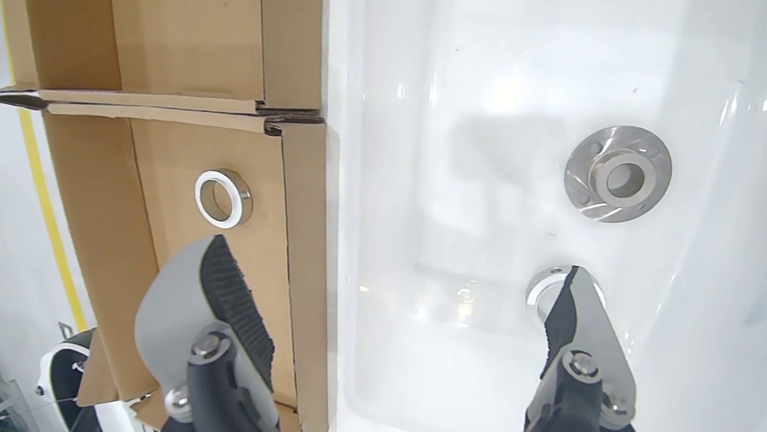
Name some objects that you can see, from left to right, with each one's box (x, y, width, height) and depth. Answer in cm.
- metal bolt: [192, 333, 29, 26]; 7.6 cm
- silver metal ring: [194, 169, 59, 60]; 27.1 cm
- silver metal ring: [526, 265, 80, 64]; 22.6 cm
- silver metal ring: [565, 126, 107, 97]; 18.5 cm
- metal bolt: [570, 352, 28, 25]; 8.0 cm

